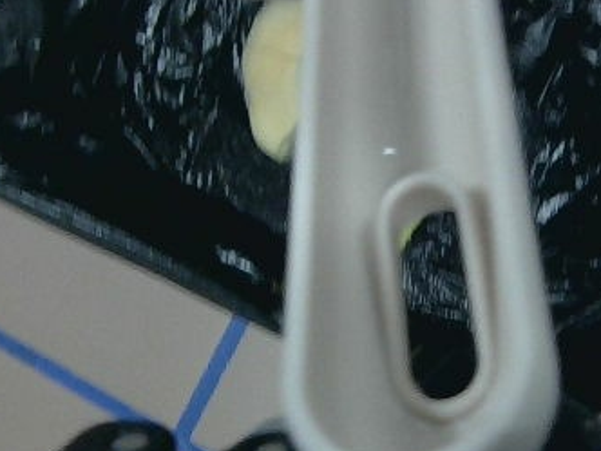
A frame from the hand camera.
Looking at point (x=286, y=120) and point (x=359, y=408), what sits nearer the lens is point (x=359, y=408).
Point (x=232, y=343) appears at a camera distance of 45 centimetres.
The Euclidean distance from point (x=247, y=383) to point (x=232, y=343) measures 2 centimetres.
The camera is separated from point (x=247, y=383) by 45 centimetres.
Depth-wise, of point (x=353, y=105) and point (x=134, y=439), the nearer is point (x=134, y=439).
